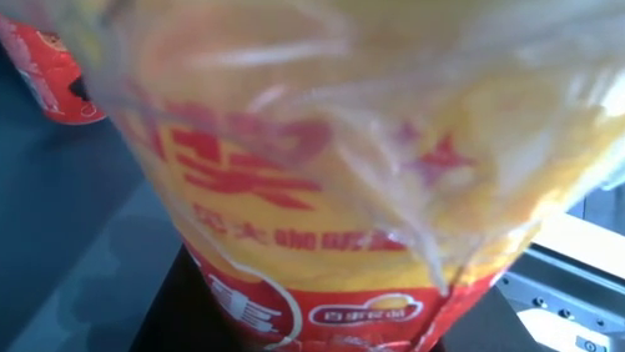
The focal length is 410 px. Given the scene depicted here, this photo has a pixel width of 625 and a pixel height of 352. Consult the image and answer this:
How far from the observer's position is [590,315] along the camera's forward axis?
0.399 meters

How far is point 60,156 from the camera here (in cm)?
26.4

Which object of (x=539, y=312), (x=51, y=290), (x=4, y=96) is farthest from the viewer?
(x=539, y=312)

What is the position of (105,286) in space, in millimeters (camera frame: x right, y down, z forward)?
(-115, 61, 216)

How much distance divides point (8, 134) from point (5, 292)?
12.3cm

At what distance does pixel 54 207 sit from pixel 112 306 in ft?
0.260

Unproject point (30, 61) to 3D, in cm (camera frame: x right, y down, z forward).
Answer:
(-17.0, -6.9, 23.2)

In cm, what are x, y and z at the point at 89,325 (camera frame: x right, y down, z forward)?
(-11.7, 7.8, 20.2)

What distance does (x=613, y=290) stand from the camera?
0.401 m

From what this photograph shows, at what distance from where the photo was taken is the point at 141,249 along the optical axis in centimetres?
23.3

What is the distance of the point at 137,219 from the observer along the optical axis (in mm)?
244

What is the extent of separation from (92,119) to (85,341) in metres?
0.155

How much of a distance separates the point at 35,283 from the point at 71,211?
0.158 feet

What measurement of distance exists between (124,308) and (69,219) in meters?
0.071

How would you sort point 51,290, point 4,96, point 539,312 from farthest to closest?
point 539,312
point 4,96
point 51,290

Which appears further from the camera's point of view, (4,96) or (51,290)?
(4,96)

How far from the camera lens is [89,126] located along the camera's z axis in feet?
0.928

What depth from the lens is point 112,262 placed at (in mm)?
225

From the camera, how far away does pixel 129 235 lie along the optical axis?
0.776 feet

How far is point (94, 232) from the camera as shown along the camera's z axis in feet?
0.768

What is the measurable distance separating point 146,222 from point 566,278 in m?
0.395

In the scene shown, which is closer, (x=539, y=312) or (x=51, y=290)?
(x=51, y=290)
